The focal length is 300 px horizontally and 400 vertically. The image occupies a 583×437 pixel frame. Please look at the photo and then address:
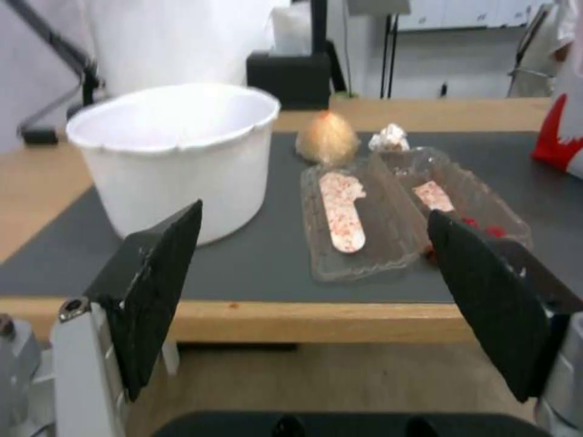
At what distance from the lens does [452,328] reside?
9.64 inches

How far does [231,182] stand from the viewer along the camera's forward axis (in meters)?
0.291

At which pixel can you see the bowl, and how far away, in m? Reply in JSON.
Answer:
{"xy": [176, 154], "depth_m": 0.250}

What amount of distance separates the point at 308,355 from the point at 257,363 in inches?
8.00

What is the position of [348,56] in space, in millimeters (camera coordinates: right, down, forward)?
(573, -1207, 2930)

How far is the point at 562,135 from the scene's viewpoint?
0.424 m

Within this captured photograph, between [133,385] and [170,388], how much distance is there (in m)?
1.174

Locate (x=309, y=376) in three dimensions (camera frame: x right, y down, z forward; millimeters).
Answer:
(72, 446, 1117)

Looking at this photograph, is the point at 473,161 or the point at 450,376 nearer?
the point at 473,161

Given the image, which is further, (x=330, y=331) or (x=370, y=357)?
(x=370, y=357)

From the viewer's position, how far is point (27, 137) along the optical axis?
543 mm

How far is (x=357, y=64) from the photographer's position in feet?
9.771

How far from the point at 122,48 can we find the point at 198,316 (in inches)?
30.70

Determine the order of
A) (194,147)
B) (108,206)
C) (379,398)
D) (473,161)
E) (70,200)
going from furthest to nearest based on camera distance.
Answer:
(379,398), (473,161), (70,200), (108,206), (194,147)

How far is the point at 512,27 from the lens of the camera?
2883 mm

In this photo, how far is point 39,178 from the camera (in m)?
0.442

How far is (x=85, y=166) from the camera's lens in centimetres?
47.8

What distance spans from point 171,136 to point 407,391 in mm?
1032
